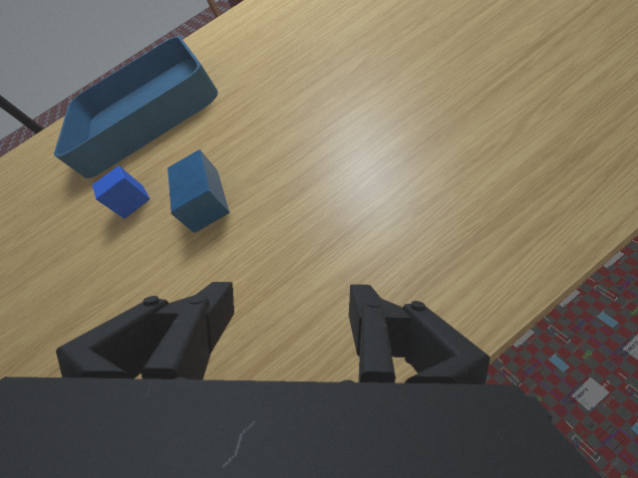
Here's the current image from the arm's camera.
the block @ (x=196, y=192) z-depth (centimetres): 27.4
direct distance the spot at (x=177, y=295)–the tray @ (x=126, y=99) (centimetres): 59.9
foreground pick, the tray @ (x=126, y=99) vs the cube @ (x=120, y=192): cube
